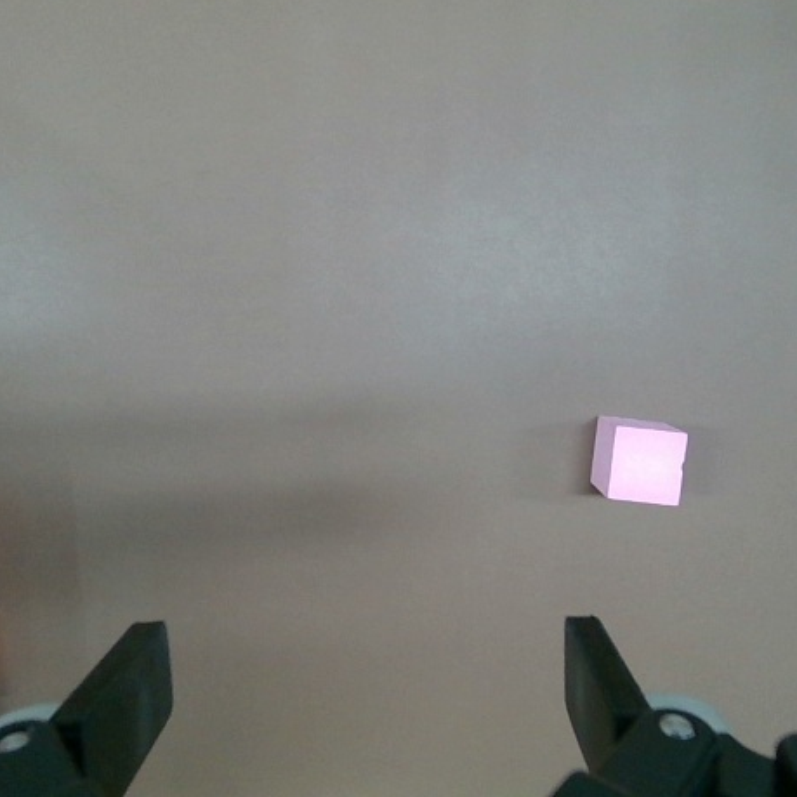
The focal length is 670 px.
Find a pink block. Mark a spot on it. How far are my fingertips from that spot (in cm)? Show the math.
Where the fingertips would meet: at (369, 627), depth: about 16.4 cm
Pink block: at (639, 454), depth: about 55.1 cm
Ahead = object depth - fingertip depth = 55.1 - 16.4 = 38.7 cm
Right of the fingertips: about 19.6 cm
Down from the fingertips: about -0.1 cm
Straight-line distance = sqrt(ahead^2 + right^2 + down^2) = sqrt(38.7^2 + 19.6^2 + (-0.1)^2) = 43.4 cm
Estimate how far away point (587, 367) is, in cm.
60.2
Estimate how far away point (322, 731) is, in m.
0.636
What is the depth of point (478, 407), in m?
0.606
